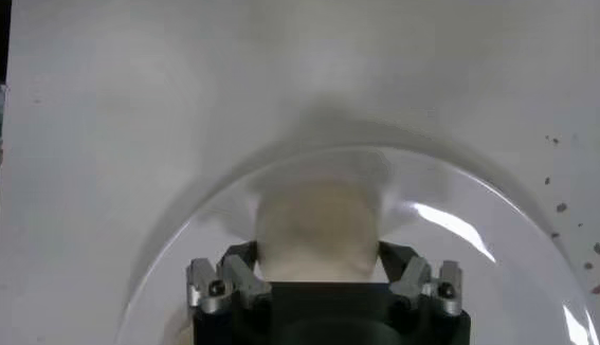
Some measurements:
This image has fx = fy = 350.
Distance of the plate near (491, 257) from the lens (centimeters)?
approximately 24.3 centimeters
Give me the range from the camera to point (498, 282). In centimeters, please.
approximately 24.4 centimeters
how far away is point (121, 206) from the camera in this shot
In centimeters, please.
approximately 24.7 centimeters
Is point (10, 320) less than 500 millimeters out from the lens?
yes
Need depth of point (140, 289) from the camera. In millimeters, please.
approximately 220 millimeters
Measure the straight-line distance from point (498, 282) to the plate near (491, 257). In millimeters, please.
approximately 18 millimeters
